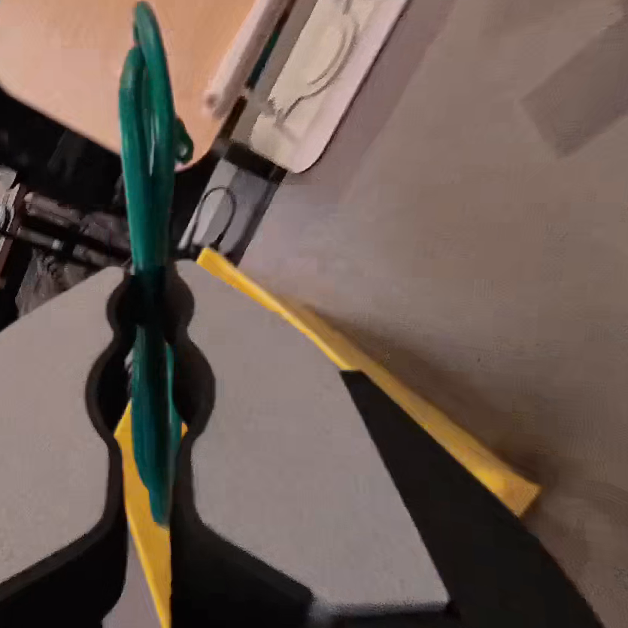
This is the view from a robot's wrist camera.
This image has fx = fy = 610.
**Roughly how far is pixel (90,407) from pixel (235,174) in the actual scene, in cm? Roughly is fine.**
69 cm

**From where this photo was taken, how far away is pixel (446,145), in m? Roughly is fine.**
0.48 m

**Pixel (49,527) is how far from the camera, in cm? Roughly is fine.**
6 cm

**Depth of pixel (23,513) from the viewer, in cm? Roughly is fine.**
7 cm

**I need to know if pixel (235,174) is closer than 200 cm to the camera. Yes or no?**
Yes

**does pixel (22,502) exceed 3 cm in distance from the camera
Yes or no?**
Yes

